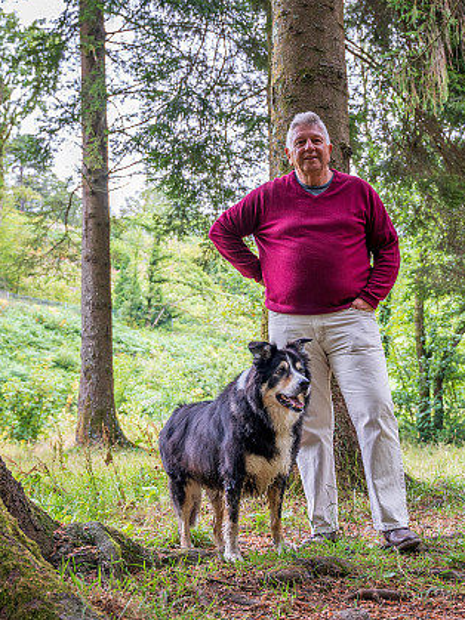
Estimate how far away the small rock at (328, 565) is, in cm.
316.6
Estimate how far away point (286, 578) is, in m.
3.043
